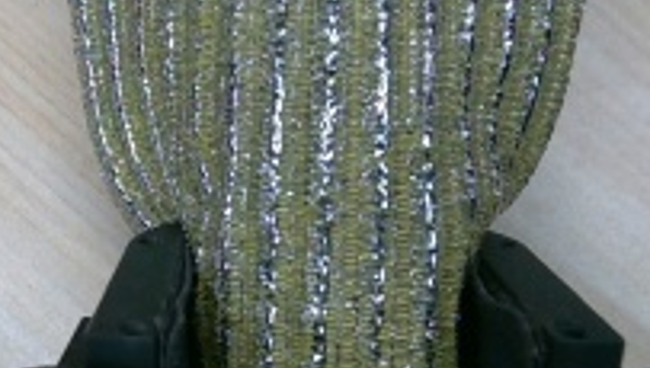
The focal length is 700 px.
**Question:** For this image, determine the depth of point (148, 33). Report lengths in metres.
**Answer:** about 0.088 m

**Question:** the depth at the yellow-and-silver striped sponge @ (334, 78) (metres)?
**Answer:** about 0.080 m

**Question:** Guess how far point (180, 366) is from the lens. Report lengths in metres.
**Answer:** about 0.076 m

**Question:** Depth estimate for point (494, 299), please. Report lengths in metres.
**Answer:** about 0.082 m

